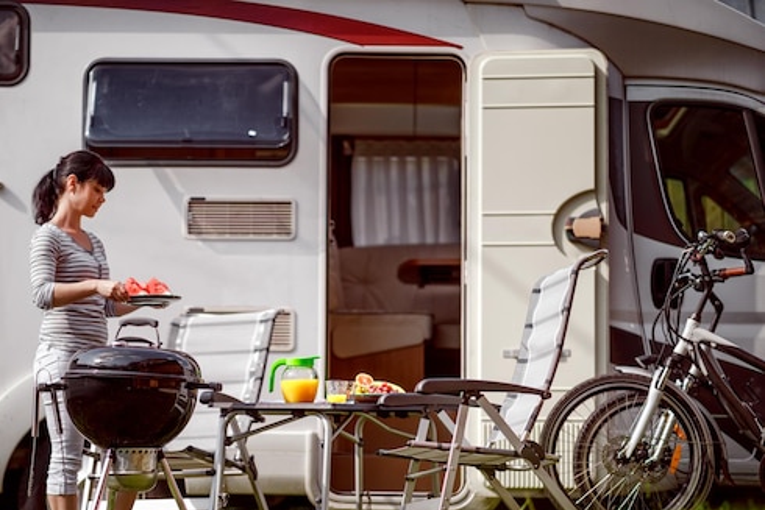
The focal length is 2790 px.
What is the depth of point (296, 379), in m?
9.250
